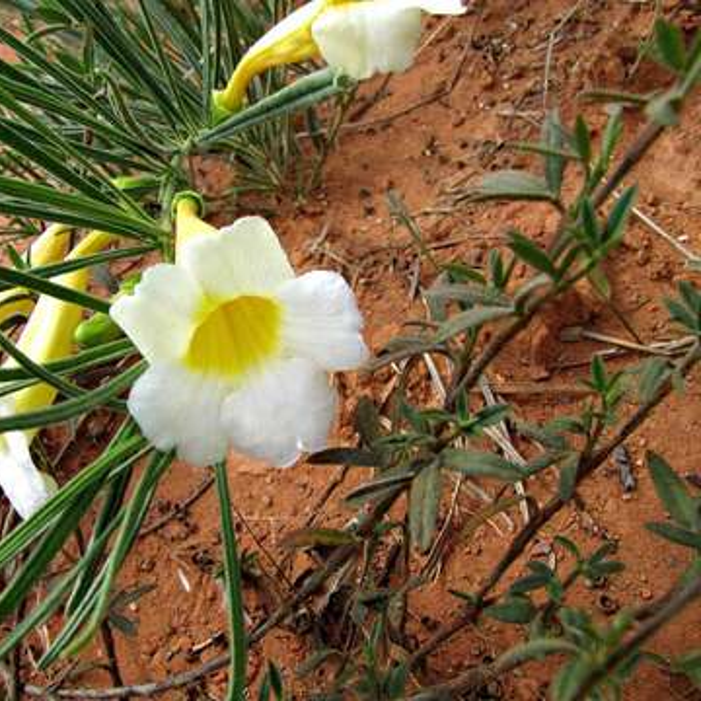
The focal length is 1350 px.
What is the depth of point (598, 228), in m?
0.219
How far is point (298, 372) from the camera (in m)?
0.251
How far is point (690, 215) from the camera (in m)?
0.360
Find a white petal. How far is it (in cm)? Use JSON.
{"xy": [281, 413], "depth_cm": 24.8}
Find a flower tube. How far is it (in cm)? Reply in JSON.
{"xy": [32, 398], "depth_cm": 27.4}
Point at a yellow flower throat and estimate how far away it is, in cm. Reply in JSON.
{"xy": [236, 337], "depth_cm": 26.1}
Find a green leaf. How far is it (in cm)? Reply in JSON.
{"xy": [8, 548], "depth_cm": 24.6}
